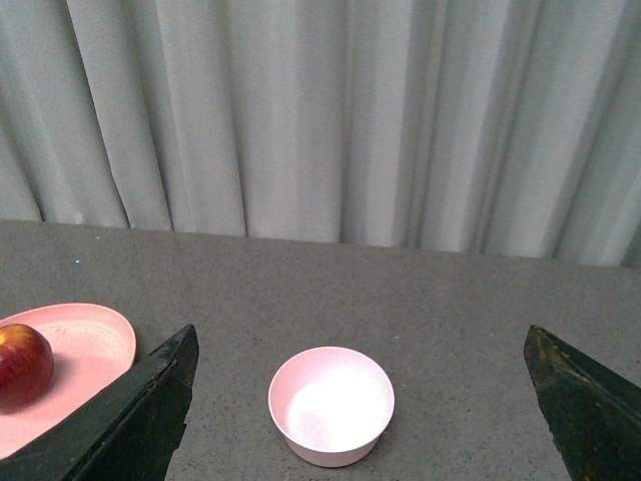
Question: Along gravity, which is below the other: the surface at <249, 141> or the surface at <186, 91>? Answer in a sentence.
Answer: The surface at <249, 141> is lower.

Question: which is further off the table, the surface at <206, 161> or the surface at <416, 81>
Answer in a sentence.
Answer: It's the surface at <416, 81>.

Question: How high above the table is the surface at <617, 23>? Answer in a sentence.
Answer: It's 34.9 cm up.

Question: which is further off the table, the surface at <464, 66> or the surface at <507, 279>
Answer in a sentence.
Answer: The surface at <464, 66> is higher.

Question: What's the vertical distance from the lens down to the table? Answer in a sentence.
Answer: The camera is at 36.6 cm.

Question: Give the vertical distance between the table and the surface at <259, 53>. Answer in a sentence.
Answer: Its height is 30.8 cm.

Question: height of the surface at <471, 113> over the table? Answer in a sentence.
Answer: It's 22.9 cm up.

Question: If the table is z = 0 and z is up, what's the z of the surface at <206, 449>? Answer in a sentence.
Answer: It's 0.0 cm up.

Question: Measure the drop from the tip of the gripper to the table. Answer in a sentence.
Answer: I'd estimate 29.5 cm.

